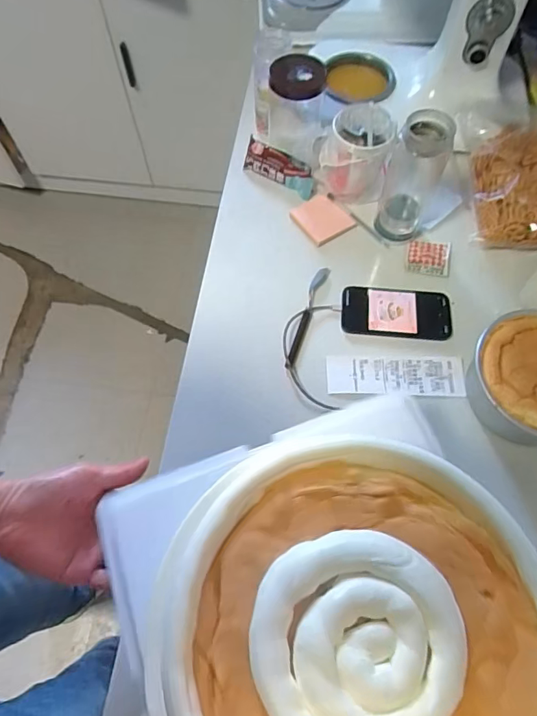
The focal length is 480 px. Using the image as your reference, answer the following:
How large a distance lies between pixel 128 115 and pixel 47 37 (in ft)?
0.916

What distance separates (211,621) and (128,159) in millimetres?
1677

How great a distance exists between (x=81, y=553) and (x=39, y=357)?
49.89 inches

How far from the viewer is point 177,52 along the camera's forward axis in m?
1.302

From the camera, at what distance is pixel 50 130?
156.6 cm

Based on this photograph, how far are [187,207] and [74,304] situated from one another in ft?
1.795

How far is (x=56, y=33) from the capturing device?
1283 mm

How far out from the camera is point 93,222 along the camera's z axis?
1813 millimetres

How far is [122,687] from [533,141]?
3.112 ft

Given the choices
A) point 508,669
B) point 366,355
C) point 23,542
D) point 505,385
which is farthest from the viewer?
point 366,355

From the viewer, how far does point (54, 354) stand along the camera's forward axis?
154.9 centimetres

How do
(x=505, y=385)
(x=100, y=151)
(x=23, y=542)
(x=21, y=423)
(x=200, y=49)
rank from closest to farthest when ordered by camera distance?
1. (x=23, y=542)
2. (x=505, y=385)
3. (x=200, y=49)
4. (x=21, y=423)
5. (x=100, y=151)

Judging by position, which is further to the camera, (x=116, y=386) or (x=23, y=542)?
(x=116, y=386)

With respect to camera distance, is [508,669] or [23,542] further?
[23,542]

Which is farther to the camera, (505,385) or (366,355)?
(366,355)

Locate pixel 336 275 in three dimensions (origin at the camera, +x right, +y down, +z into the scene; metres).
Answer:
(0.099, -0.121, 0.703)

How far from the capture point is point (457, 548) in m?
0.266

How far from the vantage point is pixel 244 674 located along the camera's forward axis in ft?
0.778

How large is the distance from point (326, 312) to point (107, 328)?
3.562 feet

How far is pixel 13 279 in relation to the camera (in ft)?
5.494

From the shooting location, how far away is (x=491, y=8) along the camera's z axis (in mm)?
678

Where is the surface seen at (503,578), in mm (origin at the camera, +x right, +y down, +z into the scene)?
(128, 120, 262)

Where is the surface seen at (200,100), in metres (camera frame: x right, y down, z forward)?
(-0.205, -0.770, 1.437)
